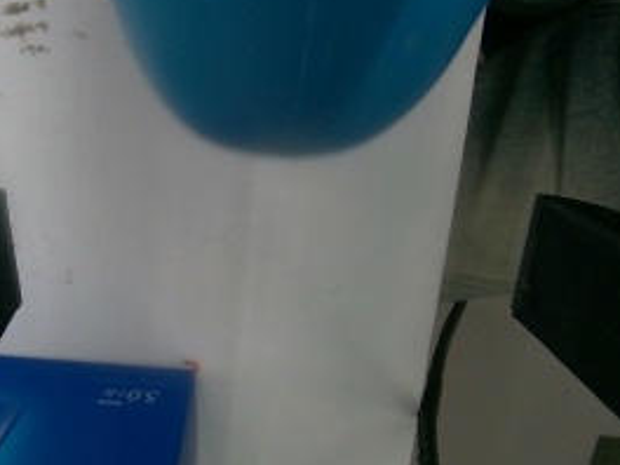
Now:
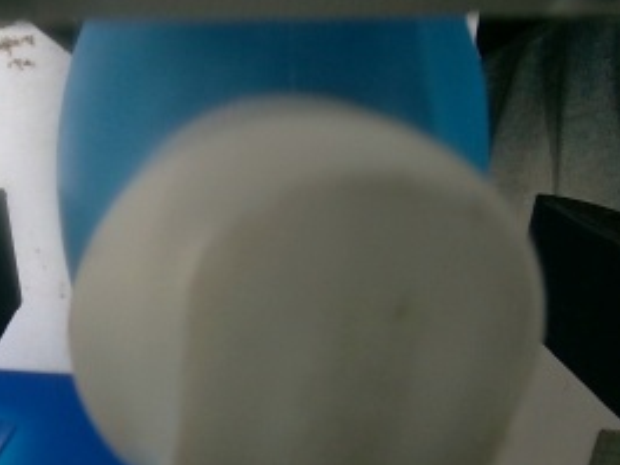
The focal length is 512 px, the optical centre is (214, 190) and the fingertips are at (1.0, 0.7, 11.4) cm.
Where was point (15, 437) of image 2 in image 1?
[21, 420]
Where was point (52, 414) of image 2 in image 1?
[60, 399]
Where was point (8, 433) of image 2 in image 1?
[14, 415]
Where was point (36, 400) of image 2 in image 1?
[42, 385]
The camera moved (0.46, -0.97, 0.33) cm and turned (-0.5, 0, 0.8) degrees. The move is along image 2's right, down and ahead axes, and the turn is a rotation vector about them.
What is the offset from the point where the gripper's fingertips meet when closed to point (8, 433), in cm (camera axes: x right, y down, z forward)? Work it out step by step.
Same point in image 1: (14, 415)
Lens distortion: small
With the camera's turn undone = (14, 415) rotated by (0.5, 0, -0.8) degrees = (18, 412)
Disparity in y = 412 − 433 = -21 px
Pixels from centre = 412 − 190 = 222 px
Depth = (focal length × move down − pixels from centre × move ahead) / disparity = (512 × (-0.97) − 222 × 0.33) / (-21) = (-496.64 − 73.26) / (-21) = -569.9 / (-21) = 27.1 cm
Right of the camera ≈ -11.0 cm
Down from the camera ≈ 13.0 cm
From the fingertips = (right, down, depth) − fingertips = (-11.0, 13.0, 27.1) − (1.0, 0.7, 11.4) = (-12.0, 12.3, 15.7) cm
If I closed now, would that point be between the fingertips? no
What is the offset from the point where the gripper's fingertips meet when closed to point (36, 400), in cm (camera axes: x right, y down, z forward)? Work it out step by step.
Same point in image 1: (42, 385)
Lens distortion: small
With the camera's turn undone = (42, 385) rotated by (0.5, 0, -0.8) degrees = (45, 382)
Disparity in y = 382 − 400 = -18 px
Pixels from centre = 382 − 190 = 192 px
Depth = (focal length × move down − pixels from centre × move ahead) / disparity = (512 × (-0.97) − 192 × 0.33) / (-18) = (-496.64 − 63.36) / (-18) = -560 / (-18) = 31.1 cm
Right of the camera = (x − centre x) × depth / focal length = (36 − 214) × 31.1 / 512 = -10.8 cm
Down from the camera = (y − centre y) × depth / focal length = (400 − 190) × 31.1 / 512 = 12.8 cm
From the fingertips = (right, down, depth) − fingertips = (-10.8, 12.8, 31.1) − (1.0, 0.7, 11.4) = (-11.8, 12.1, 19.7) cm
If I closed now, would that point be between the fingertips? no
